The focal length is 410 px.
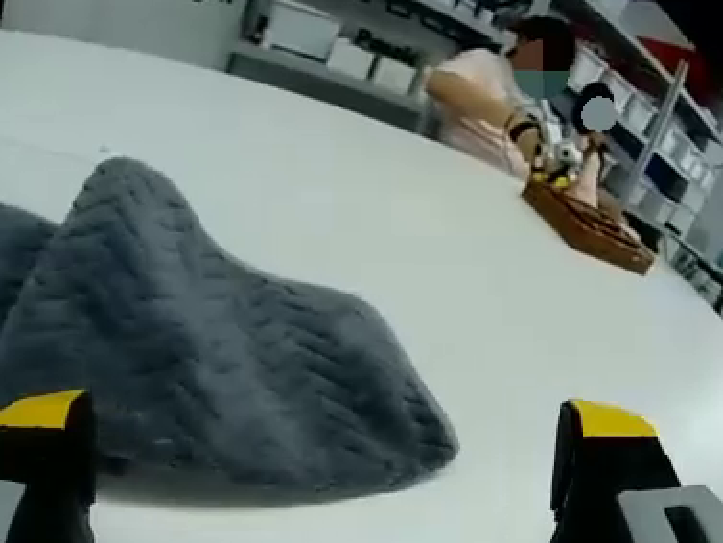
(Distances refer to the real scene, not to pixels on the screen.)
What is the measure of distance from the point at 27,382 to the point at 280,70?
2526mm

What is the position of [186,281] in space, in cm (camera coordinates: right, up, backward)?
(-9.8, -0.7, -21.6)

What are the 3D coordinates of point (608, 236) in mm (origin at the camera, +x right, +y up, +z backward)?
(577, 60, -816)

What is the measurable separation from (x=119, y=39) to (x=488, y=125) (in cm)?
232.7

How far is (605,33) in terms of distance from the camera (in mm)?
2238

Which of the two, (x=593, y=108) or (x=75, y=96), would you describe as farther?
(x=593, y=108)

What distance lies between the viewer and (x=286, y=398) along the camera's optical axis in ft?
0.735

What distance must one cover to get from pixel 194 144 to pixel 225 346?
1.169ft

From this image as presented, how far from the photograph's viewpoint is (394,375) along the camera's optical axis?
0.872 feet

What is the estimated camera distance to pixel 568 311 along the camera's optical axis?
1.689ft

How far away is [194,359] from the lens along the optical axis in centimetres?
18.0

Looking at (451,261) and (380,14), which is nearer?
(451,261)

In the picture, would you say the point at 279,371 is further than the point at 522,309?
No

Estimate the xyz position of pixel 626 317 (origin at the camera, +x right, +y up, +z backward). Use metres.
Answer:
(0.463, -0.094, -0.598)

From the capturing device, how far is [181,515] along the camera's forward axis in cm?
15.4

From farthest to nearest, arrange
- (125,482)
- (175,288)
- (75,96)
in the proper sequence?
(75,96)
(175,288)
(125,482)

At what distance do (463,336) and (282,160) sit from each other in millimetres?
346

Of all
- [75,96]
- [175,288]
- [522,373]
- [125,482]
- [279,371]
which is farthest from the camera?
[75,96]

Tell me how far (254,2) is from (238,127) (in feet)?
6.776

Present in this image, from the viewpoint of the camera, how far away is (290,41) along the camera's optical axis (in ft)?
6.342

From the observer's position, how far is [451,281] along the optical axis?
453 millimetres

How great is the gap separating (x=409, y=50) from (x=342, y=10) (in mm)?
540

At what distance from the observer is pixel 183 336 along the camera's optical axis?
0.181m
